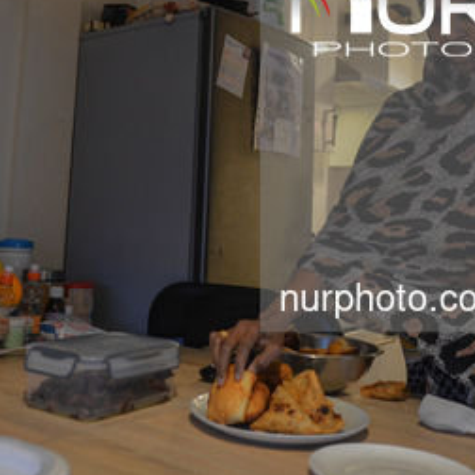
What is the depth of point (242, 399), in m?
0.921
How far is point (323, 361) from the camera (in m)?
1.123
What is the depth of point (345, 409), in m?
0.891
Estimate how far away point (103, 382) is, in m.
1.015
